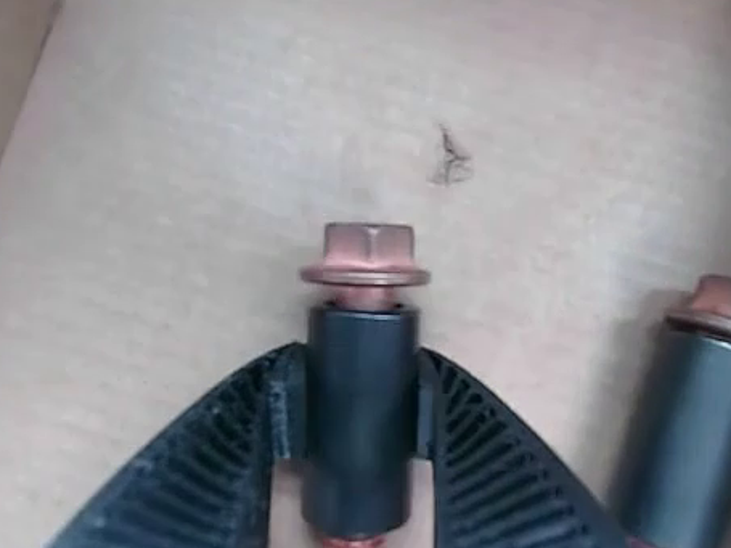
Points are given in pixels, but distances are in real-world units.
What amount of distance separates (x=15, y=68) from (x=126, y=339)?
0.06 meters

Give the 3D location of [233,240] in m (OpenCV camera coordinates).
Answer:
(-0.026, -0.007, 0.144)

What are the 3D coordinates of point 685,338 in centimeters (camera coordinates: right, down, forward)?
(5.6, 1.1, 12.8)

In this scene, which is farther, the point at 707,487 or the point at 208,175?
the point at 208,175

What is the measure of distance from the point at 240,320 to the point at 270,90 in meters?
0.05

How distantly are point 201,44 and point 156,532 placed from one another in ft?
0.32

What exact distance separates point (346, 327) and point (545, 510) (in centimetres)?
4.3

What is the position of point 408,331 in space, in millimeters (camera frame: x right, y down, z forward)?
(7, 10, 121)

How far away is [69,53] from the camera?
14.7cm

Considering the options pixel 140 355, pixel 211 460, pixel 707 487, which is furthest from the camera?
pixel 140 355

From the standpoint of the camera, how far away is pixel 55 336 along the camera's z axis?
0.14 meters

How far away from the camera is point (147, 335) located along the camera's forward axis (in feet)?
0.47

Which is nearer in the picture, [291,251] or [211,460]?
[211,460]

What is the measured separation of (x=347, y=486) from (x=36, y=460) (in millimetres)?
64

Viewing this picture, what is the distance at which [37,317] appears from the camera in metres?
0.14

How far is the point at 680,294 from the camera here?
0.14 metres

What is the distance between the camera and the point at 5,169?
0.478 feet

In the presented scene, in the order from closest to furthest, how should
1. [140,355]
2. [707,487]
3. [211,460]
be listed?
[211,460] < [707,487] < [140,355]

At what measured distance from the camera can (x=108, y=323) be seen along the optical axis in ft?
0.47

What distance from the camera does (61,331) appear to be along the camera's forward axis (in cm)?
14.3

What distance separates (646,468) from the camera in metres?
0.13

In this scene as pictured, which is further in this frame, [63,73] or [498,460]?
[63,73]
